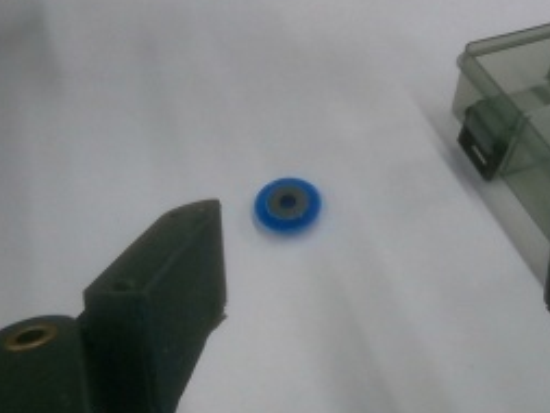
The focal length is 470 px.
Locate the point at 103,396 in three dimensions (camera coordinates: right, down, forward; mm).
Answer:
(-24, 28, 73)

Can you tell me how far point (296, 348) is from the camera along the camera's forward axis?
0.18m

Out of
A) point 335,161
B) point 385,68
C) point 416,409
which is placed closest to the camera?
point 416,409

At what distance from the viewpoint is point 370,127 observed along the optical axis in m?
0.24

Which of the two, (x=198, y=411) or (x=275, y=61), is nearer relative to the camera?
(x=198, y=411)

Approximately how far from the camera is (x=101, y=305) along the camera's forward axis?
0.07 metres

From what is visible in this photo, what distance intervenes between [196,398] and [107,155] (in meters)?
0.13

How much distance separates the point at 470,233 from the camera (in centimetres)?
19.7

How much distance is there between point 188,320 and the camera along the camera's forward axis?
0.269ft

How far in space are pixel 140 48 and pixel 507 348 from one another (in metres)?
0.25

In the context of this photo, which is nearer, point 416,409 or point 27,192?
point 416,409

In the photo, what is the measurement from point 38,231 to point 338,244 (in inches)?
5.12

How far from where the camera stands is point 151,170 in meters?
0.23

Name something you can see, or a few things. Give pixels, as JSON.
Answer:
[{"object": "blue ring", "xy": [290, 205]}]

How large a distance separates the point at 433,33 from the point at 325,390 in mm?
221

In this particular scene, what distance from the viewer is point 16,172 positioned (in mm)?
240

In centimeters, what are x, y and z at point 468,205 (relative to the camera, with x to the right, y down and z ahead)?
(8.8, 0.0, 20.6)

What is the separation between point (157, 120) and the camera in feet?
0.83
